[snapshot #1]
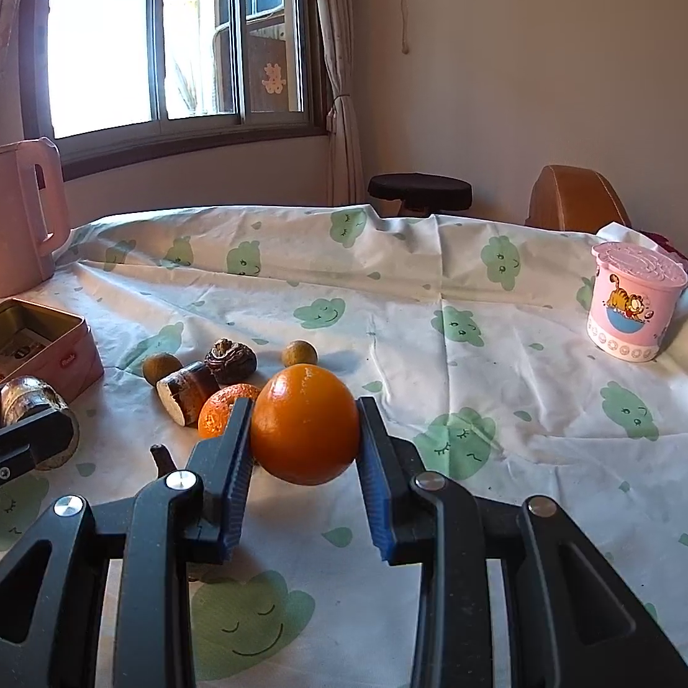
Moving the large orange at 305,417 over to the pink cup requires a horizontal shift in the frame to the right.
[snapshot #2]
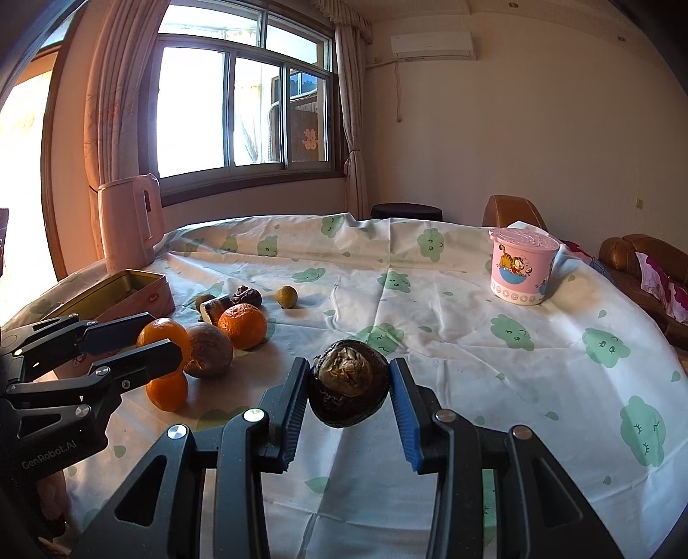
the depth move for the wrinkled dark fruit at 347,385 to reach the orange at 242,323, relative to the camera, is farther
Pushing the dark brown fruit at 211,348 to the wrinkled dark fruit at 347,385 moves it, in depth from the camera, closer
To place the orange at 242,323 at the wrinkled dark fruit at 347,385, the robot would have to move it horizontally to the right in the image.
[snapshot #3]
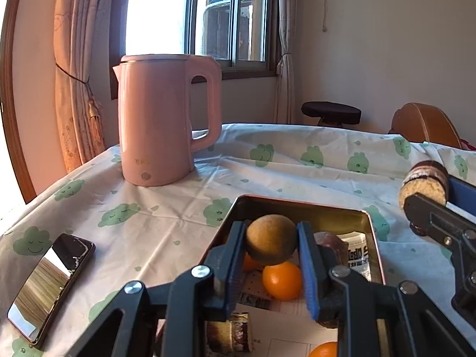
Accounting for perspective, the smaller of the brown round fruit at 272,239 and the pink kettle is the brown round fruit.
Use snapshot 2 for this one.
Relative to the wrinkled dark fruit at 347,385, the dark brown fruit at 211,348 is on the left in the image.
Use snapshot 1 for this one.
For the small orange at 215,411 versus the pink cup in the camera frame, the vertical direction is down.
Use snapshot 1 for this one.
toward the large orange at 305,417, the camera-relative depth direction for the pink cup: closer
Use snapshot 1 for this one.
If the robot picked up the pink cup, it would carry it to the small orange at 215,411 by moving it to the left in the frame.
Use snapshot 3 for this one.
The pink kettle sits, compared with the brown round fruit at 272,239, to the left in the photo.
